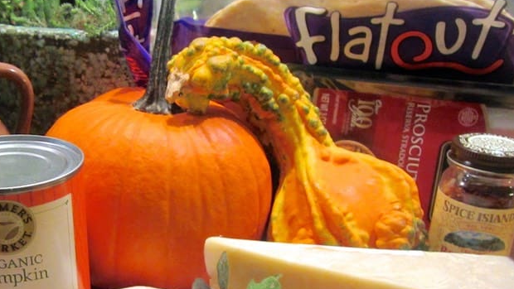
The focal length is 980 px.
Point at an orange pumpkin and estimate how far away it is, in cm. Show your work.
Pixel: (164, 187)
Endpoints: (46, 134), (265, 223)
Size in the image = √((265 - 46)² + (223 - 134)²) = 236 px
True size ≈ 13.2 cm
Depth = focal length × true size / size in the image = 980 × 13.2 / 236 = 54.8 cm
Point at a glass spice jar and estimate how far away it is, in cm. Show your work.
Pixel: (480, 195)
Endpoints: (461, 252), (500, 135)
Size in the image = √((500 - 461)² + (252 - 135)²) = 123 px
True size ≈ 6.6 cm
Depth = focal length × true size / size in the image = 980 × 6.6 / 123 = 52.6 cm
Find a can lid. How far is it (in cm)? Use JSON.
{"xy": [6, 164], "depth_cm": 48.9}
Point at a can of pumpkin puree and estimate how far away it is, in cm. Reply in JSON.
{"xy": [15, 254], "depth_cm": 46.4}
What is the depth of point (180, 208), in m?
0.538
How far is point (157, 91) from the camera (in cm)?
56.4
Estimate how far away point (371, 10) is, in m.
0.576
